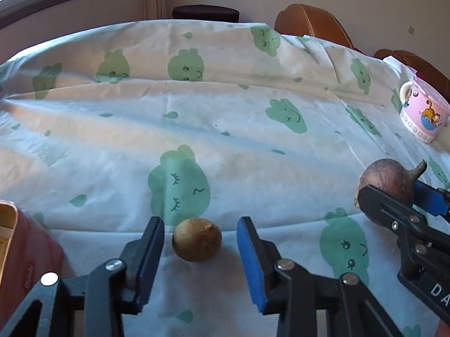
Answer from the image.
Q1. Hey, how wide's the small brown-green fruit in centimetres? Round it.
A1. 3 cm

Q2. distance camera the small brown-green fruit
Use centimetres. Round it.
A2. 11 cm

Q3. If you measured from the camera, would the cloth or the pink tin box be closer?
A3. the pink tin box

